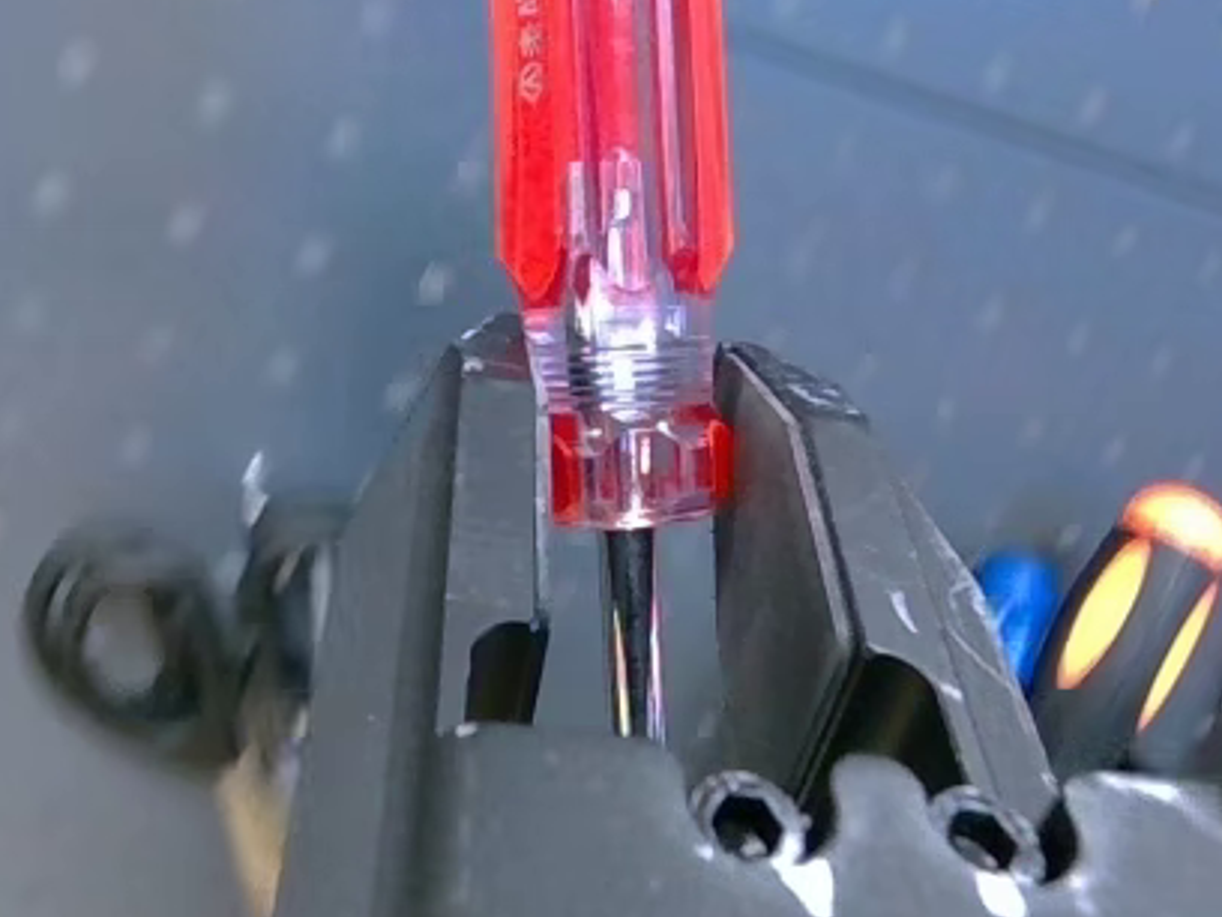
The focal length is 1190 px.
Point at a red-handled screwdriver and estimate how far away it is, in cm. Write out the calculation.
Pixel: (606, 37)
Opposite edges: (499, 184), (726, 175)
Apparent size = sqrt((726 - 499)^2 + (184 - 175)^2) = 227 px
Real size ≈ 2.3 cm
Depth = focal length * real size / apparent size = 1190 * 2.3 / 227 = 12.1 cm
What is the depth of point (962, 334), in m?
0.259
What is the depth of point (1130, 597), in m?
0.242
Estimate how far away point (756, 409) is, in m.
0.110
